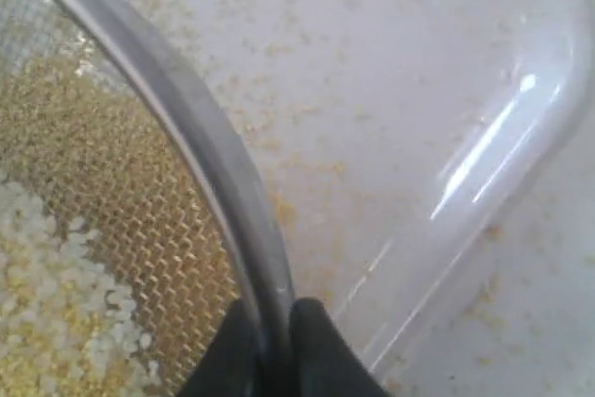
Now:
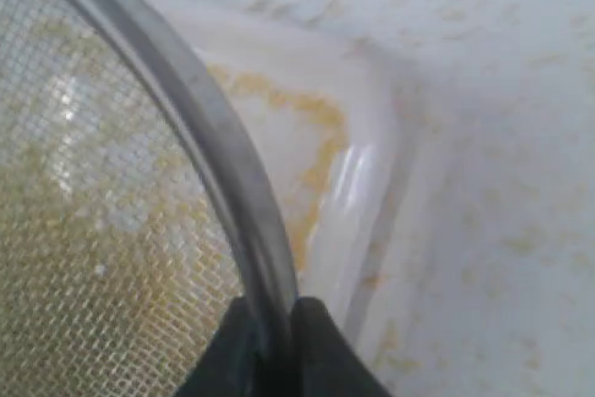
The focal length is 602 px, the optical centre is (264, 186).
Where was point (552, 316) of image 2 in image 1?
out of view
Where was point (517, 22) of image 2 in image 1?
out of view
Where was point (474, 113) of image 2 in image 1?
out of view
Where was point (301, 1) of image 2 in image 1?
out of view
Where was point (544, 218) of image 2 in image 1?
out of view
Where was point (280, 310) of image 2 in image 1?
on the gripper
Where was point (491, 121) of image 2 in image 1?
out of view
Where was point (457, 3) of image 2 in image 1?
out of view
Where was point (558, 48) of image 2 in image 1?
out of view
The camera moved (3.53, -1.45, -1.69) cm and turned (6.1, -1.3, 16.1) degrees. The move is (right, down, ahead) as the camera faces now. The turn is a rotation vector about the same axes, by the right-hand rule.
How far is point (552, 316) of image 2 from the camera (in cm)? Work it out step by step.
Match in image 1: out of view, so can't triangulate
Depth ≈ 18.5 cm
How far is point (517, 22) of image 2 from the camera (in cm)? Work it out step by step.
Match in image 1: out of view, so can't triangulate
Depth ≈ 17.7 cm
